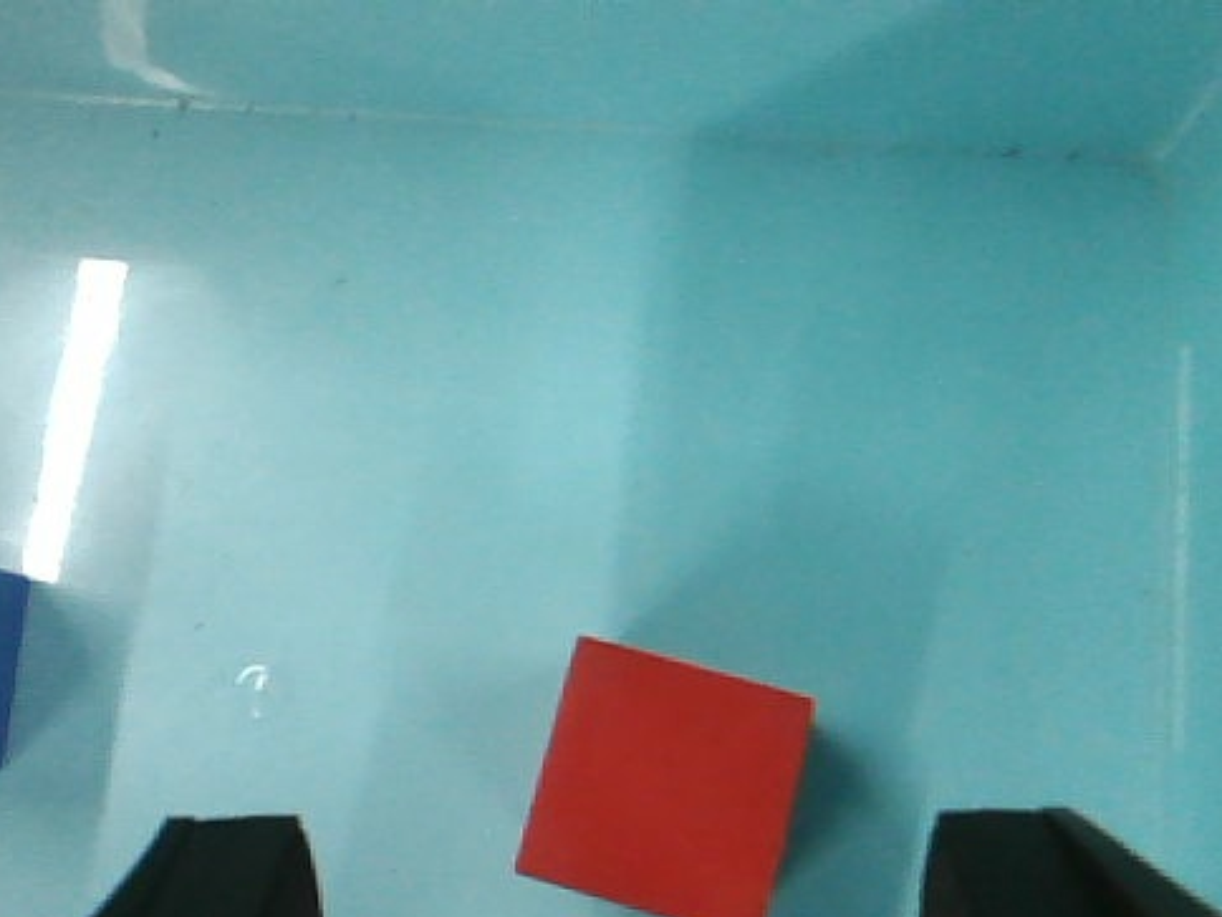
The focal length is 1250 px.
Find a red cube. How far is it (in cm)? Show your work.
Pixel: (667, 786)
Edge pixels: (546, 755), (792, 823)
Size in pixels = √((792 - 546)² + (823 - 755)²) = 255 px
True size ≈ 3.5 cm
Depth = focal length × true size / size in pixels = 1250 × 3.5 / 255 = 17.2 cm
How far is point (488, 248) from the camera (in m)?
0.238
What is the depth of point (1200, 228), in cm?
21.6
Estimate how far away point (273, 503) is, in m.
0.229
